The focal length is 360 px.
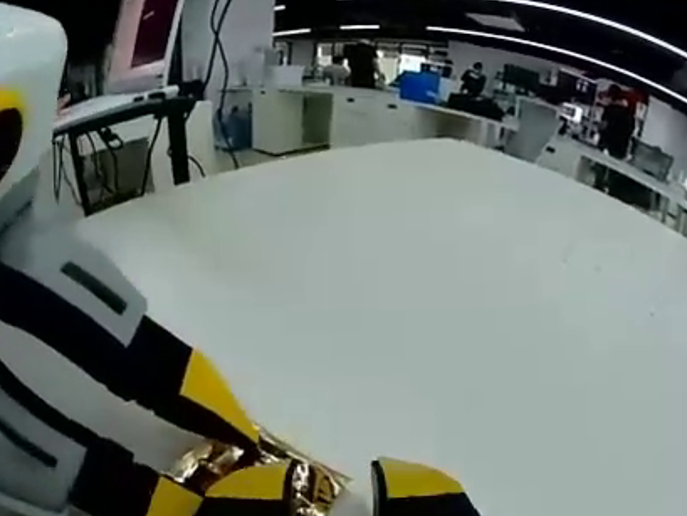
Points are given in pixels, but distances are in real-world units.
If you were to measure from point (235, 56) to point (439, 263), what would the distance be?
13.157 feet

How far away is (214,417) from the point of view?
0.116 metres

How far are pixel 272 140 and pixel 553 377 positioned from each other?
3645 millimetres

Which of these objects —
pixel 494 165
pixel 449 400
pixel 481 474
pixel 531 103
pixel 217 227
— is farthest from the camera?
pixel 531 103

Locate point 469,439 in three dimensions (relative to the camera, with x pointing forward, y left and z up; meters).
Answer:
(0.146, -0.061, -0.084)

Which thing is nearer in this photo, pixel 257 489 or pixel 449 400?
pixel 257 489

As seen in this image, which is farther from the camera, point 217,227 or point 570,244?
point 570,244

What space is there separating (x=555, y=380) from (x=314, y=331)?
0.152 meters

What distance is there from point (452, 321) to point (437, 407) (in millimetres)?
76

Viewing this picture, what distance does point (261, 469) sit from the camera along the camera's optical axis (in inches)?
3.60

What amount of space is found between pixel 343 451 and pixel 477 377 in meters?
0.090

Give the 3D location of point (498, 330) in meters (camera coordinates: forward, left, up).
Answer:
(0.220, -0.104, -0.046)

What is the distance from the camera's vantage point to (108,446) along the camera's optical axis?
7.6 cm

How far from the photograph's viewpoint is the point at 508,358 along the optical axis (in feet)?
0.644

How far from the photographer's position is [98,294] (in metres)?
0.100

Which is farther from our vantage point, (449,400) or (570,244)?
(570,244)

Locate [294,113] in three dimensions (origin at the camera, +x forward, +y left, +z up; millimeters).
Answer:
(3421, 484, 1494)

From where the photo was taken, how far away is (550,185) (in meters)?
0.641

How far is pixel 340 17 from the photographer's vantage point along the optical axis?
456.1 centimetres

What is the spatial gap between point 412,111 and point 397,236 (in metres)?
2.233

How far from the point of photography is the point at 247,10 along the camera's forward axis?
3282 mm

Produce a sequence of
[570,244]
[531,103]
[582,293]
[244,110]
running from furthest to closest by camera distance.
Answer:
[244,110]
[531,103]
[570,244]
[582,293]

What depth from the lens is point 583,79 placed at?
346.4 cm
